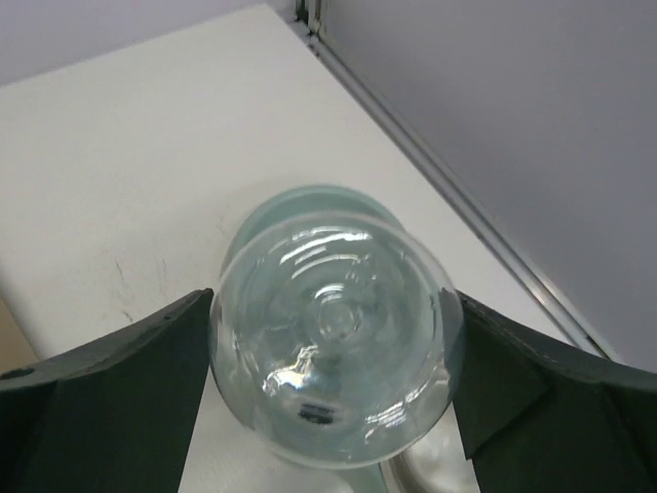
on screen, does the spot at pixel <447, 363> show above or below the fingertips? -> Below
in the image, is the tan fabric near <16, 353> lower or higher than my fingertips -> Lower
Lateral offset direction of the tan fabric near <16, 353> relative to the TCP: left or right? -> Left
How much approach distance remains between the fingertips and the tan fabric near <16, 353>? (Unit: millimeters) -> 29 mm
